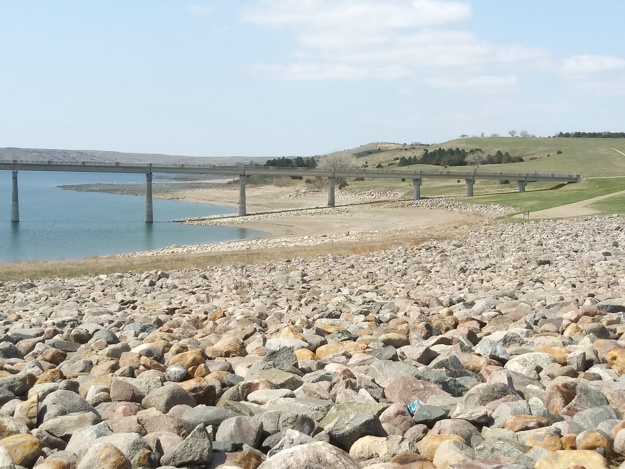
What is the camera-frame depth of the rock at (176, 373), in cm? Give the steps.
Edges: (164, 373), (188, 373)
Actual size parallel to the image plane ≈ 28.1 cm
Apparent size = 188 - 164 = 24 px
Focal length ≈ 640 px
Depth = focal length · actual size / apparent size = 640 · 28.1 / 24 = 749.3 cm
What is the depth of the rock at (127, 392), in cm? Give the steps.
Edges: (109, 393), (144, 394)
Actual size parallel to the image plane ≈ 36.7 cm
Apparent size = √((144 - 109)² + (394 - 393)²) = 35 px
Depth = focal length · actual size / apparent size = 640 · 36.7 / 35 = 671.1 cm
